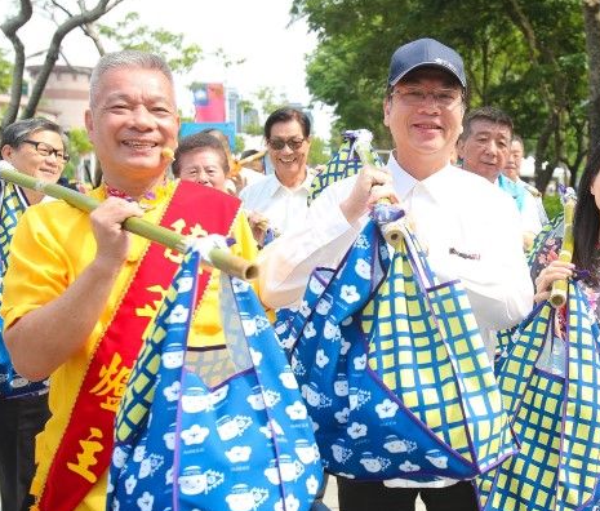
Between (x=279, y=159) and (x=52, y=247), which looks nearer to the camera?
(x=52, y=247)

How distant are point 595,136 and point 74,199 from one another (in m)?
9.93

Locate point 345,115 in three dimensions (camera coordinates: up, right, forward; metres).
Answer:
(4.12, 1.33, 22.56)

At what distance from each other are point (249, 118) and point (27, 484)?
6783cm

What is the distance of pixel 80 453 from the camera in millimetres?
1800

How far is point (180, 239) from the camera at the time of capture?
1412mm

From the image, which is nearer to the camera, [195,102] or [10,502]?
[10,502]

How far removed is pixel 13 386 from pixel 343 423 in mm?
1747

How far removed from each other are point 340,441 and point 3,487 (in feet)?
7.53

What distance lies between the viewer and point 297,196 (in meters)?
4.60

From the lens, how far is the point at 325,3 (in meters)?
17.7

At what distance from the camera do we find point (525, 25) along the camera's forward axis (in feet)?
51.2

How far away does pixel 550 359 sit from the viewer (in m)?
2.14

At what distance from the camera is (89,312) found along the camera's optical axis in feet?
5.39

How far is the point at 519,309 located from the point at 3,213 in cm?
191

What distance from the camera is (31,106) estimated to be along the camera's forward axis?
42.4 ft

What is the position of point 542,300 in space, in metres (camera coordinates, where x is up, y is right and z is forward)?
(-0.13, 0.69, 2.17)

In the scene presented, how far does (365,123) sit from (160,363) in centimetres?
2096

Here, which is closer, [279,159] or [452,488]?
[452,488]

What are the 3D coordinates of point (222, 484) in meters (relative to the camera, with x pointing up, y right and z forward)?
(-0.39, -0.13, 1.34)

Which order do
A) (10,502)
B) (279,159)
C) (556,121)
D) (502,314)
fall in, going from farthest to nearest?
(556,121) > (279,159) > (10,502) > (502,314)

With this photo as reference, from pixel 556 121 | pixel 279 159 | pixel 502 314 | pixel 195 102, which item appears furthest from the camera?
pixel 195 102

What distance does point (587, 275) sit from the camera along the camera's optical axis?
2.49 meters
